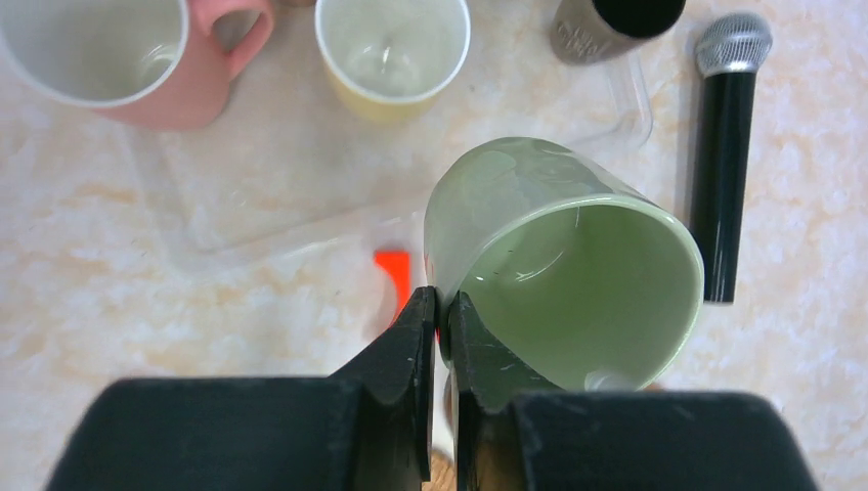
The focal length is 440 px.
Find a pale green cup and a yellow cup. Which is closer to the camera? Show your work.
Pale green cup: at (570, 260), depth ≈ 20.2 cm
Yellow cup: at (393, 43), depth ≈ 32.2 cm
Depths: 20.2 < 32.2
Closer: pale green cup
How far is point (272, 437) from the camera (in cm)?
3.1
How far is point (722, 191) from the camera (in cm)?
35.0
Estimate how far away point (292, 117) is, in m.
0.318
